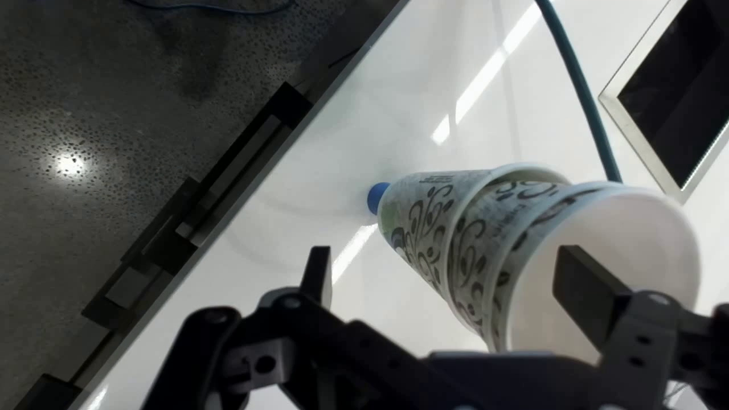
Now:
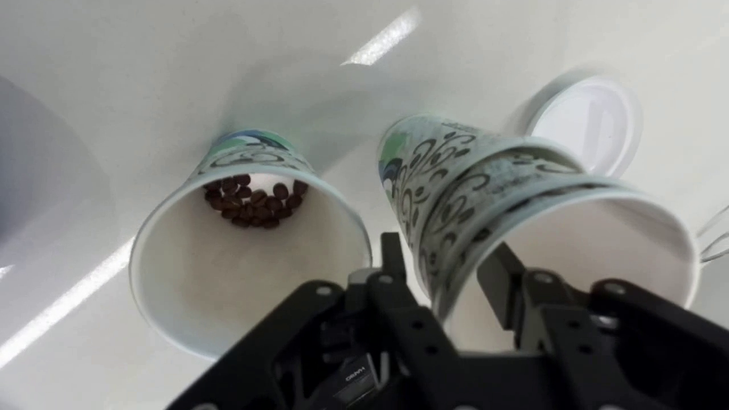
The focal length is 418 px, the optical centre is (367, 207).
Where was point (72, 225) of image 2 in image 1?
out of view
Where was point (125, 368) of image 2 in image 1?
out of view
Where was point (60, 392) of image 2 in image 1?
out of view
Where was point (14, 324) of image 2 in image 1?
out of view
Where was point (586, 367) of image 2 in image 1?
on the gripper
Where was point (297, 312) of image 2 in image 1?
on the gripper
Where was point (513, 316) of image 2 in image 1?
on the gripper
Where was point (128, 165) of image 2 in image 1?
out of view
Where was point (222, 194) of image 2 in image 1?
out of view
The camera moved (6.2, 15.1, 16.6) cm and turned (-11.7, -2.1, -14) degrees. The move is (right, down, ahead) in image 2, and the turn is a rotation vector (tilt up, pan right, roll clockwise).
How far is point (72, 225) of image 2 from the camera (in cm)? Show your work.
Same point in image 1: out of view, so can't triangulate
Estimated depth ~ 24.4 cm
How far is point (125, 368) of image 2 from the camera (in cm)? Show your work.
Same point in image 1: out of view, so can't triangulate
Estimated depth ~ 29.7 cm
